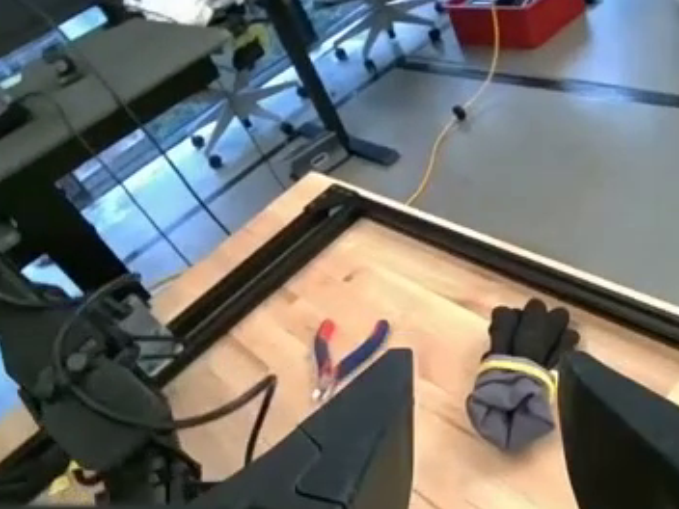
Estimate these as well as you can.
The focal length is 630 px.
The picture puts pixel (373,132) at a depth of 2.85 m.
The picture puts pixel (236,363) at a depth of 0.74 m.
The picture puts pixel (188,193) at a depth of 3.11 m.
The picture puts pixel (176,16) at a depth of 2.87 m.
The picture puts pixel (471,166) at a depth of 2.29 m.
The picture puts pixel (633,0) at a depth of 2.73 m.
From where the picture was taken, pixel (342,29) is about 3.71 m away.
